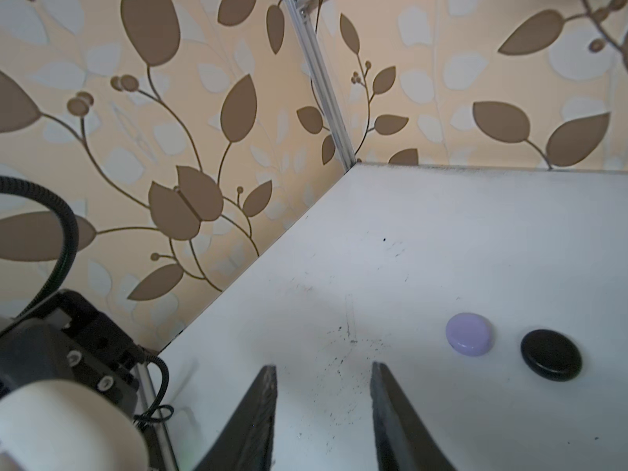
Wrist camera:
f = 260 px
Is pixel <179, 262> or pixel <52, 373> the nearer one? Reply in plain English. Checking pixel <179, 262> against pixel <52, 373>, the one with less depth is pixel <52, 373>.
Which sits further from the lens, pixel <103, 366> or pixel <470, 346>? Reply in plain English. For pixel <470, 346> versus pixel <103, 366>, the deeper object is pixel <470, 346>.
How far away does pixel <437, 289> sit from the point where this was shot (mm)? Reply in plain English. Pixel <437, 289> has a depth from the camera of 392 mm.
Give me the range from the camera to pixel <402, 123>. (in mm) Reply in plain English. The depth of pixel <402, 123> is 655 mm.
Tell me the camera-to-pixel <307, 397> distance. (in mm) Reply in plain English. The distance from the camera to pixel <307, 397> is 362 mm.
